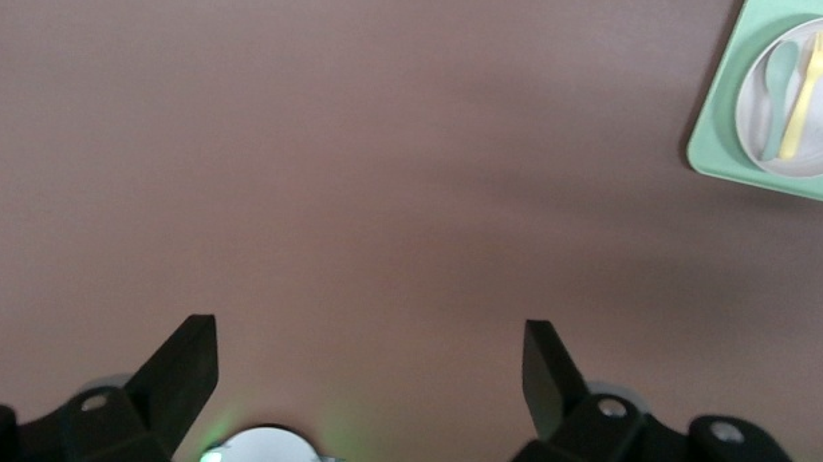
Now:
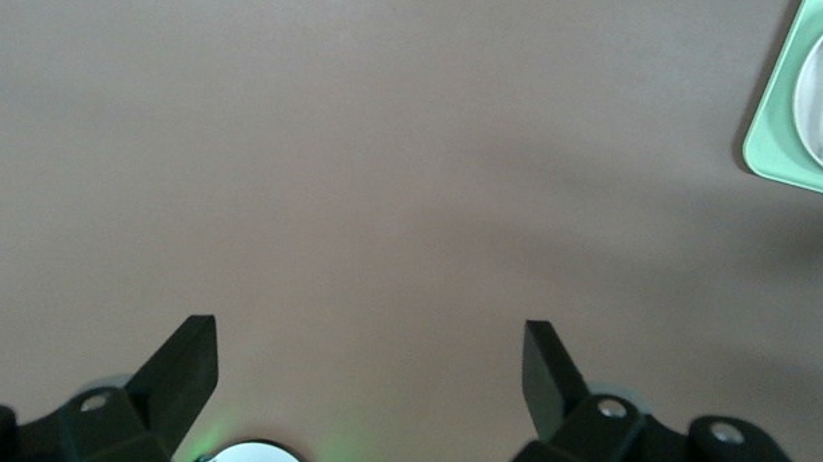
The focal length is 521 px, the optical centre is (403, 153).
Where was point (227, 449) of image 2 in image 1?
[239, 434]
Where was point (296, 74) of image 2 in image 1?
[287, 100]
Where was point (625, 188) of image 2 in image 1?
[586, 189]
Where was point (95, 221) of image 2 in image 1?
[103, 242]
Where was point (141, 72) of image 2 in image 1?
[138, 104]
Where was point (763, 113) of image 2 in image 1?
[704, 120]
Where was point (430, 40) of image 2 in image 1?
[410, 66]
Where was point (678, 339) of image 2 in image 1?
[634, 314]
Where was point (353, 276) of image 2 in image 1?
[347, 278]
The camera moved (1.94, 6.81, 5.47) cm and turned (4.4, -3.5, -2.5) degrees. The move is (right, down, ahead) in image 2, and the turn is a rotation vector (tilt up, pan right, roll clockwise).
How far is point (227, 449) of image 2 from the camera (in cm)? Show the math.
Same point in image 1: (239, 434)
Lens distortion: small
Corrected for the turn = (239, 434) rotated by (-4.4, 3.5, 2.5) degrees = (254, 475)
Parallax in x = 254 - 227 = 27 px
Pixels from centre = 254 - 403 = -149 px
Depth = (focal length * move right - pixels from centre * move ahead) / parallax = (521 * 1.94 - (-149) * 5.47) / 27 = (1010.74 - (-815.03)) / 27 = 1825.77 / 27 = 67.6 cm
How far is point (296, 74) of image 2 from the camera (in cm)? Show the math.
Same point in image 1: (287, 100)
Lens distortion: small
Corrected for the turn = (287, 100) rotated by (-4.4, 3.5, 2.5) degrees = (322, 136)
Parallax in y = 136 - 74 = 62 px
Pixels from centre = 136 - 153 = -17 px
Depth = (focal length * move down - pixels from centre * move ahead) / parallax = (521 * 6.81 - (-17) * 5.47) / 62 = (3548.01 - (-92.99)) / 62 = 3641 / 62 = 58.7 cm
